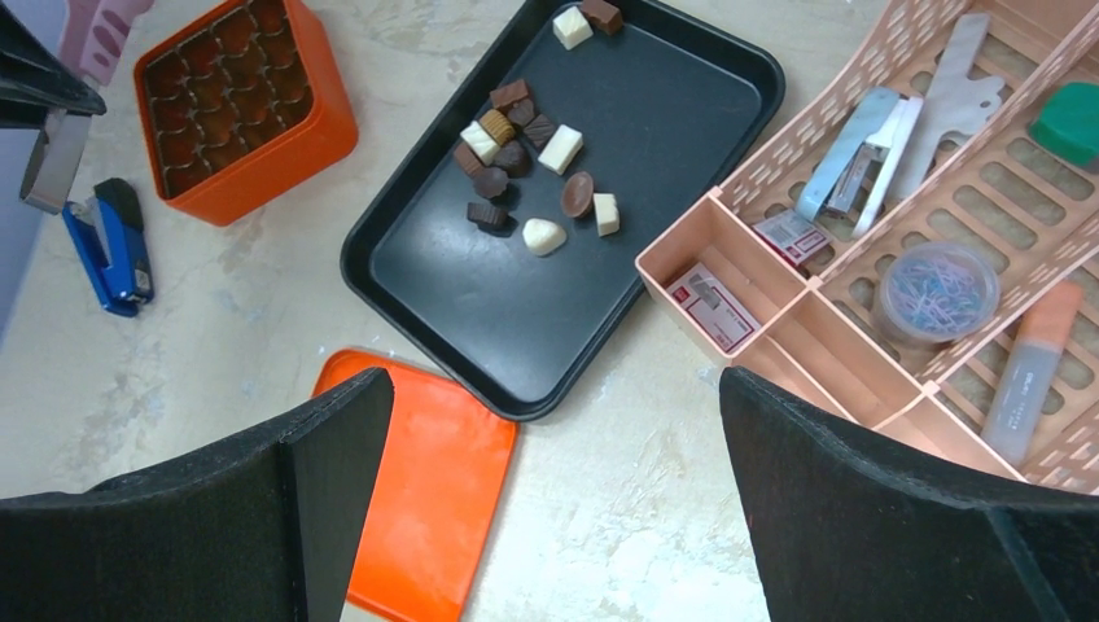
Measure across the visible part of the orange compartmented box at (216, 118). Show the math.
Real span ≈ 20.0 cm
Edge pixels: (151, 158), (330, 52)
Apparent span = √((330 - 151)² + (158 - 52)²) = 208 px
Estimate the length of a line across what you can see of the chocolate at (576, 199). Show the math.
Real span ≈ 3.7 cm
Edge pixels: (574, 218), (581, 171)
Apparent span = √((581 - 574)² + (218 - 171)²) = 48 px
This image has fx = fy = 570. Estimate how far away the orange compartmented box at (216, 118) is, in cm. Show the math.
Distance = focal length × real span / apparent span = 570 × 20.0 / 208 = 54.8 cm
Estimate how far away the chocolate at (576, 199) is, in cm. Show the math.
Distance = focal length × real span / apparent span = 570 × 3.7 / 48 = 43.9 cm
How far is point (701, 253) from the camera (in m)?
0.418
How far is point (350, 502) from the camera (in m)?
0.120
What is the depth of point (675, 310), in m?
0.352
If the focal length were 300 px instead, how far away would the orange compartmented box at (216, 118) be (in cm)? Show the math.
Distance = focal length × real span / apparent span = 300 × 20.0 / 208 = 28.8 cm
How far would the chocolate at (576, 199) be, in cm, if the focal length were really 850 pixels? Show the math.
Distance = focal length × real span / apparent span = 850 × 3.7 / 48 = 65.5 cm
